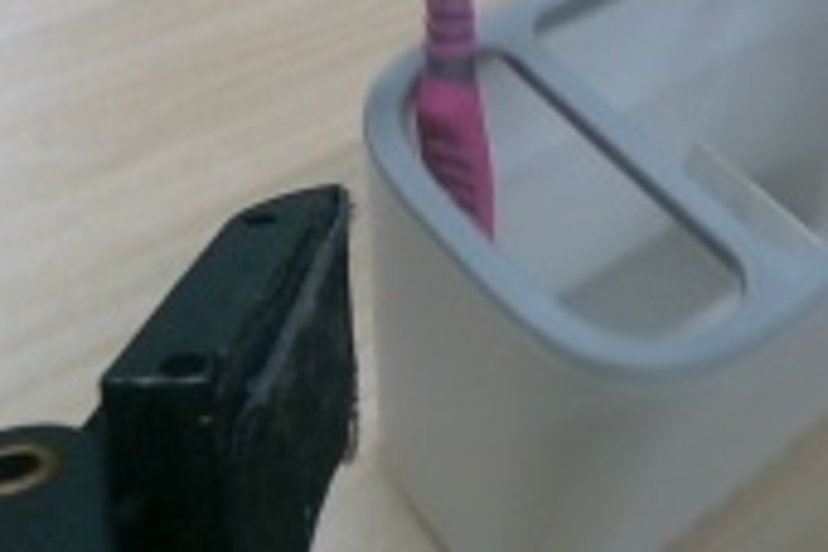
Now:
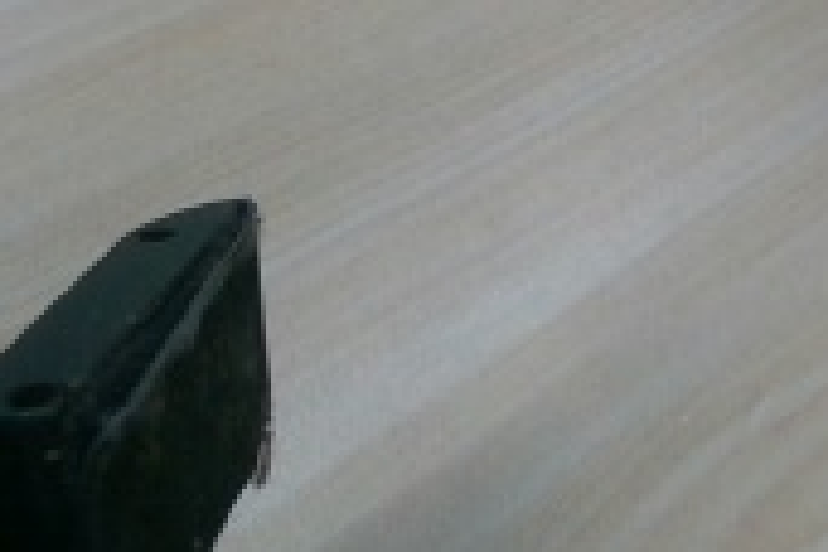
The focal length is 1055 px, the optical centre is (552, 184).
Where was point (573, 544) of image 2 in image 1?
out of view
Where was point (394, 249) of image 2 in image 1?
out of view
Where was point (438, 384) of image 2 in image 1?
out of view
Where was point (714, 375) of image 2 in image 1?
out of view
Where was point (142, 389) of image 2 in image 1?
on the gripper
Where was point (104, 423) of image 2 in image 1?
on the gripper
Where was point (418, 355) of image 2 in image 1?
out of view
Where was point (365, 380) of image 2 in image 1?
out of view
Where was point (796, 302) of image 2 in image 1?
out of view
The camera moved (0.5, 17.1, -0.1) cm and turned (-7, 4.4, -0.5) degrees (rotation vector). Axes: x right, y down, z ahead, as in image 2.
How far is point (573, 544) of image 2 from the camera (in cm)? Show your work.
Same point in image 1: out of view, so can't triangulate
Estimated depth: about 14.1 cm
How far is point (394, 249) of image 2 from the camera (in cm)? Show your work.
Same point in image 1: out of view, so can't triangulate
Estimated depth: about 16.1 cm
